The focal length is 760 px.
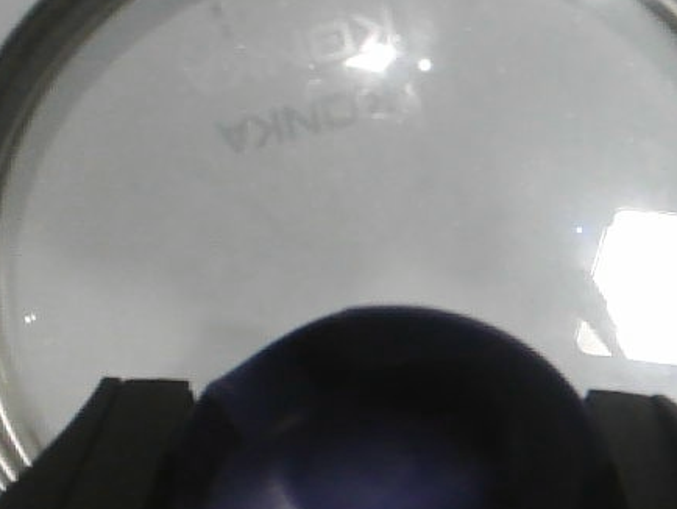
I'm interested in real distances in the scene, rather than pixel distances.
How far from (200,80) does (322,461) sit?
0.264ft

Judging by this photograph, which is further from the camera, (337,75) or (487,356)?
(337,75)

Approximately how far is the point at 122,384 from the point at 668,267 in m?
0.111

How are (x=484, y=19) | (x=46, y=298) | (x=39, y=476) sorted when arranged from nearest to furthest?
1. (x=39, y=476)
2. (x=484, y=19)
3. (x=46, y=298)

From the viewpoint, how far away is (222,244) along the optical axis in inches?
6.29

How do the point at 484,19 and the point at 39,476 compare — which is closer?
the point at 39,476

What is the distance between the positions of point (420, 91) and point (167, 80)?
4.9cm

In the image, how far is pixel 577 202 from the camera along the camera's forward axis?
153mm

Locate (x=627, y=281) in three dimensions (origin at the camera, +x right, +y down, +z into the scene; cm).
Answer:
(6.1, 0.6, 15.8)

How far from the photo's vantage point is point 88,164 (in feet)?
0.513

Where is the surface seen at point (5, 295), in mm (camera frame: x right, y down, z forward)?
(-70, 9, 167)

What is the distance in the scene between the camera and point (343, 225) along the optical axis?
0.515ft

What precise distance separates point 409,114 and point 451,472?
73mm

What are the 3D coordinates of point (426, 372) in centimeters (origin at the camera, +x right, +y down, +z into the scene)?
(1.2, 1.6, 10.2)

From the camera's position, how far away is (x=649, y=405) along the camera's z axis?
104mm

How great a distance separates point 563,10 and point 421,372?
7.9 cm

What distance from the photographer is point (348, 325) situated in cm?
10.1

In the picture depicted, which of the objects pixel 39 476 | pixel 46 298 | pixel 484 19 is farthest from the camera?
pixel 46 298

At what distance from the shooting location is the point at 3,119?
0.154 m

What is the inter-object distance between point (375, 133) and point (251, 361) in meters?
0.065

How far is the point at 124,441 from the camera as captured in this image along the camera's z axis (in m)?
0.097

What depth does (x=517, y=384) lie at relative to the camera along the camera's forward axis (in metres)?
0.101

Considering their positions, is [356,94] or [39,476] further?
[356,94]
